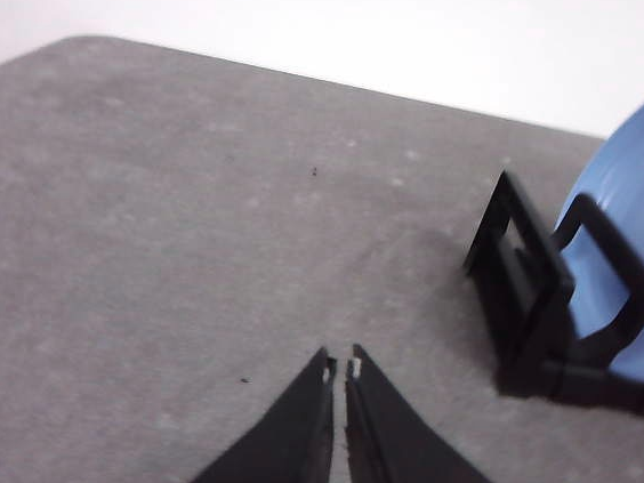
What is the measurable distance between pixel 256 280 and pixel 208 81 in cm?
37.6

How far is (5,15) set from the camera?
0.715 metres

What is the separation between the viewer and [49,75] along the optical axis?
55.3cm

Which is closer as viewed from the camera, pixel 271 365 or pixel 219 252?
pixel 271 365

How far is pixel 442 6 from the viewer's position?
2.112 ft

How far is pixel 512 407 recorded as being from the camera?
0.276m

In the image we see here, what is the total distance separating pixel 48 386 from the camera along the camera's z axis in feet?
0.791

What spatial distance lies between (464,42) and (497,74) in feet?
0.203

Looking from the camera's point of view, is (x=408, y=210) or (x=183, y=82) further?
(x=183, y=82)

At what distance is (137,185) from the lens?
398 millimetres

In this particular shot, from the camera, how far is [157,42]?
0.711 meters

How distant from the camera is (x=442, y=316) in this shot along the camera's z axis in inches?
12.95

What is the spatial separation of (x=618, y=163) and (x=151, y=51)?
564 mm

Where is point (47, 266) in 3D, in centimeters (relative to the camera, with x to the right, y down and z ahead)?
(-15.8, 1.4, 30.7)

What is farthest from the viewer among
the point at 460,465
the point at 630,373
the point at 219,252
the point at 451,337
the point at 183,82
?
the point at 183,82

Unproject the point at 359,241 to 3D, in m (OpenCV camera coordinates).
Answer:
(0.028, 0.000, 0.386)

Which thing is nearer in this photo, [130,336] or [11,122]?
[130,336]

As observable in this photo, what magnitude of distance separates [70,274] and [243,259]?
0.331ft

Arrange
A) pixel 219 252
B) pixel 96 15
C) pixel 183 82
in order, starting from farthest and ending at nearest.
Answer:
pixel 96 15 → pixel 183 82 → pixel 219 252

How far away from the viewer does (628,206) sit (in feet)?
1.150

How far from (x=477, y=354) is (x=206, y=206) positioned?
219 millimetres

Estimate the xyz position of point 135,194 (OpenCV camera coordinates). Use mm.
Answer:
(-137, -34, 387)

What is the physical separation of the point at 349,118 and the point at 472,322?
341 millimetres
